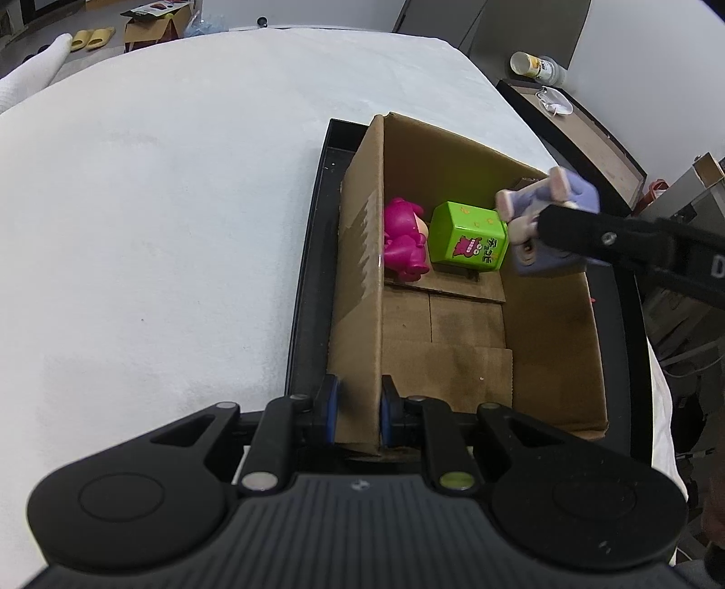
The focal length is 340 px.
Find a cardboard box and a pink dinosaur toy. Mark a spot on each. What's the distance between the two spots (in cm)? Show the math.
Cardboard box: at (454, 344), depth ≈ 25.7 cm
Pink dinosaur toy: at (406, 234), depth ≈ 24.0 cm
Difference across the image ≈ 9.2 cm
Depth difference = 25.7 - 24.0 = 1.7 cm
Straight-line distance = √(difference across the image² + depth difference²) = √(9.2² + 1.7²) = 9.4 cm
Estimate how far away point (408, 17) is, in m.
1.16
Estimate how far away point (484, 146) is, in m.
0.22
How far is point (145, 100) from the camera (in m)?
0.28
